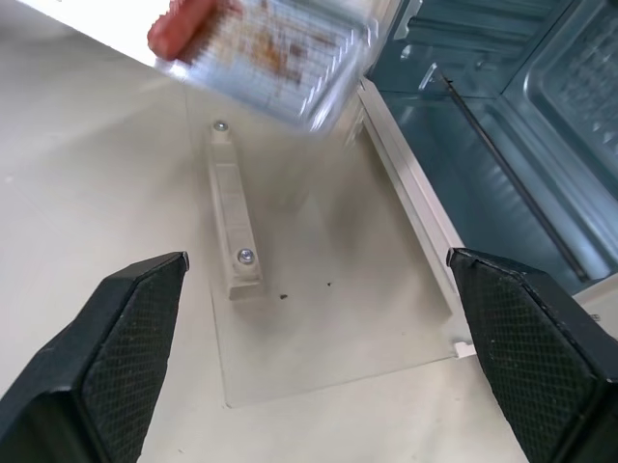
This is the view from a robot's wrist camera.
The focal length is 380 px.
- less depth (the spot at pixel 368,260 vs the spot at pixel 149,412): The spot at pixel 149,412
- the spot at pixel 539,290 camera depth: 7 cm
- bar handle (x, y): 232,206
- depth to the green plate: No green plate visible
